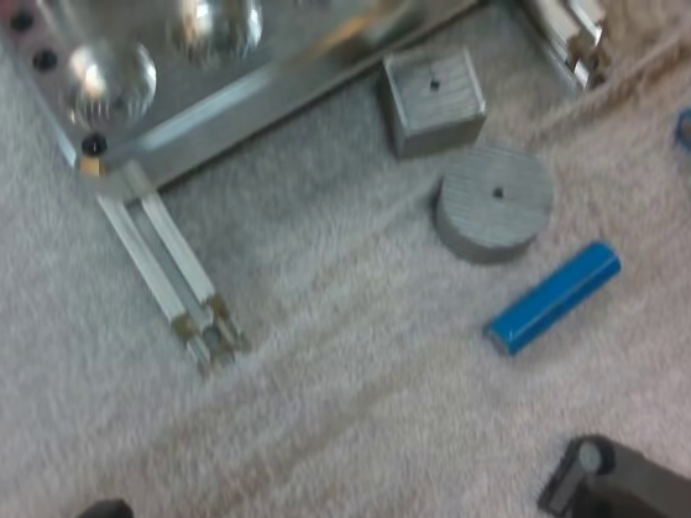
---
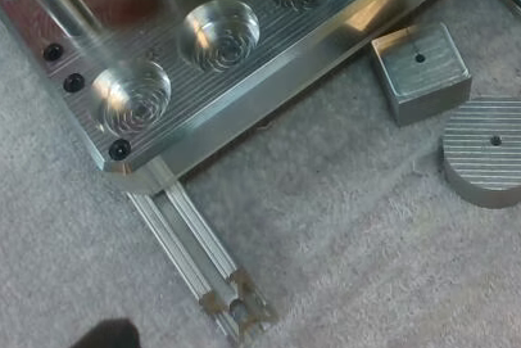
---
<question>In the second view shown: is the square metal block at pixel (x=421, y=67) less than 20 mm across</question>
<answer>nope</answer>
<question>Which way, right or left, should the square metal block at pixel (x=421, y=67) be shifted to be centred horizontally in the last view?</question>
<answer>left</answer>
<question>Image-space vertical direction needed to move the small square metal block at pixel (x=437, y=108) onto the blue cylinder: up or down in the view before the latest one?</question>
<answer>down</answer>
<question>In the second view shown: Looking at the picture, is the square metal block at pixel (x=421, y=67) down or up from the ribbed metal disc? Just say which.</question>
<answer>up</answer>
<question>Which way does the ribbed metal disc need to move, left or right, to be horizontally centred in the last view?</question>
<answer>left</answer>
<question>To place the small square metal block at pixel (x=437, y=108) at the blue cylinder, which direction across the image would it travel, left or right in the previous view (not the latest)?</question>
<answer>right</answer>
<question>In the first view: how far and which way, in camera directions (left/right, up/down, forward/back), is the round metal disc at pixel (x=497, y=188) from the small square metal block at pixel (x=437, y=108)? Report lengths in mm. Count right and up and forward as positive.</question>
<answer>[26, -38, -8]</answer>
